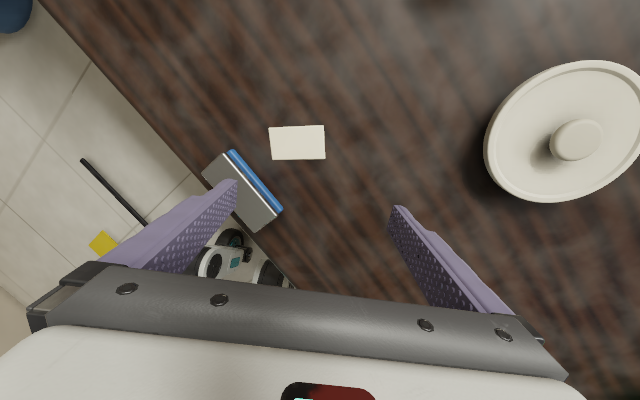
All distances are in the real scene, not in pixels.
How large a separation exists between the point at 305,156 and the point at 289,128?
1.31 inches

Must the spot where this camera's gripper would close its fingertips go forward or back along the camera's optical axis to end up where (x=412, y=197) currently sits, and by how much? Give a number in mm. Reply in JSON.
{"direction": "forward", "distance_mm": 57}

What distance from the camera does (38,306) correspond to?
0.068 m

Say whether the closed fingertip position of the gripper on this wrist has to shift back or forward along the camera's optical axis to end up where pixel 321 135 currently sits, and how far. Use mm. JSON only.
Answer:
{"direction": "forward", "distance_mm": 48}

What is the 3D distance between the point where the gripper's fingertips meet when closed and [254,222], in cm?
10.3

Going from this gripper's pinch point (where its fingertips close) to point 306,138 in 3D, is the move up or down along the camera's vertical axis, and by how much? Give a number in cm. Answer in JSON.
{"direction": "up", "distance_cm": 6.9}

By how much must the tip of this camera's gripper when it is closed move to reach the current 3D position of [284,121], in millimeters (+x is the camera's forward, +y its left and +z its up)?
(52, 33, 87)

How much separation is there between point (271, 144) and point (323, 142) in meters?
0.057

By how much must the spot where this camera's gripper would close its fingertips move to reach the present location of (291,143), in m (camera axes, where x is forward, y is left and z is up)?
(0.056, 0.026, 0.065)

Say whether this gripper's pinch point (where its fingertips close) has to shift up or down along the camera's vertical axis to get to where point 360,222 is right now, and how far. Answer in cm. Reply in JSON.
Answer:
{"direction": "down", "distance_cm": 2.1}

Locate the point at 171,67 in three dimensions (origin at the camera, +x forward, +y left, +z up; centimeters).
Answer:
(26.1, 15.6, 13.9)

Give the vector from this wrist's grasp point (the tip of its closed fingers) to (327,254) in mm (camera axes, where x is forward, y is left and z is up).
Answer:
(101, -14, -63)

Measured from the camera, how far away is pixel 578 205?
0.239 m

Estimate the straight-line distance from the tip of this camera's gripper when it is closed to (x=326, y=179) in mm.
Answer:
73

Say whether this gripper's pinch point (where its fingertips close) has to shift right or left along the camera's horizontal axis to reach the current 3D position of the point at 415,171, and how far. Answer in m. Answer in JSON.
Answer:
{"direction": "right", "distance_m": 0.102}

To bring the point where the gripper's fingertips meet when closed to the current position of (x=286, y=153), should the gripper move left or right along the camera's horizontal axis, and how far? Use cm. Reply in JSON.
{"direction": "left", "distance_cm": 3.2}

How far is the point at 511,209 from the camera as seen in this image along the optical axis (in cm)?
25.1

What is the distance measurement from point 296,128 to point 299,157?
0.030 metres

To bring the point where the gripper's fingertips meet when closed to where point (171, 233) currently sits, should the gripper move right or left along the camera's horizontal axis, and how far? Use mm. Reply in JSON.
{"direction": "left", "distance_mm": 63}

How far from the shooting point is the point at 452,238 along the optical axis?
0.273m
